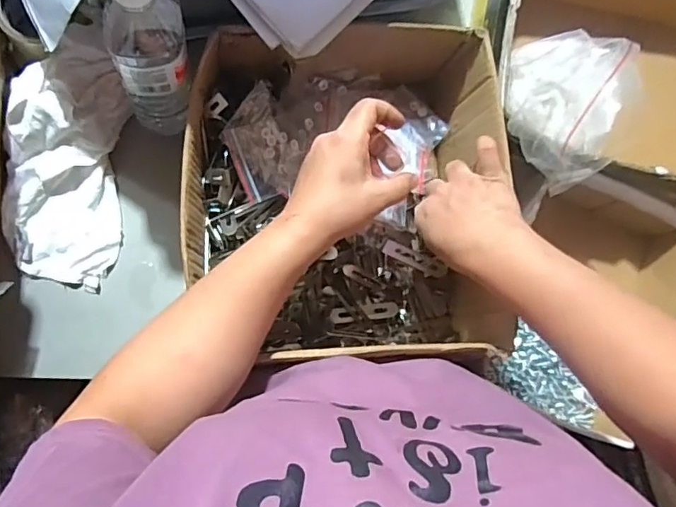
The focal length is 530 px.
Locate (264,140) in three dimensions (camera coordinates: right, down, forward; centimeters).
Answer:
(-7.1, -10.5, 49.7)

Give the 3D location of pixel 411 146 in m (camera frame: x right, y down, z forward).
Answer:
(0.071, -0.108, 0.561)

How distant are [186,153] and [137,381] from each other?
0.199 metres

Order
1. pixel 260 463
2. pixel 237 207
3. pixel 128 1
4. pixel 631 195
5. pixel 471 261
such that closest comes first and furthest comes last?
pixel 260 463, pixel 128 1, pixel 471 261, pixel 237 207, pixel 631 195

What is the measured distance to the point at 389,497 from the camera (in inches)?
9.75

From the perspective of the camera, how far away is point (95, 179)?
53.0 cm

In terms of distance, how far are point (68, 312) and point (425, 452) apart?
39.8 cm

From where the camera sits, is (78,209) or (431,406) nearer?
(431,406)

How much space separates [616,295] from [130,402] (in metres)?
0.334

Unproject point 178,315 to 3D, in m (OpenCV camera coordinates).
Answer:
(-0.116, 0.045, 0.374)

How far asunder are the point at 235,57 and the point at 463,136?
9.33 inches

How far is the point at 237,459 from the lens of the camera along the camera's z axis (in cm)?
25.6

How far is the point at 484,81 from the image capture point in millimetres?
514

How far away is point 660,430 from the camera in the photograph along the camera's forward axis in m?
0.358

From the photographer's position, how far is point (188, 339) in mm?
357

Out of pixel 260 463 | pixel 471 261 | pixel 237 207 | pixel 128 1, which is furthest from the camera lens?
pixel 237 207

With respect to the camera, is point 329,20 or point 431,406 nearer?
point 431,406

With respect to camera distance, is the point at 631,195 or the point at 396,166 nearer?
the point at 396,166

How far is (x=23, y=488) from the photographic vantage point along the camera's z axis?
27.6 cm

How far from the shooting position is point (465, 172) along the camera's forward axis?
1.623 ft

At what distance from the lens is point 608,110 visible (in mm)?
518

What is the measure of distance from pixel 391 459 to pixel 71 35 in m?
0.472

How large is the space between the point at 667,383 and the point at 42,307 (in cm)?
52.9
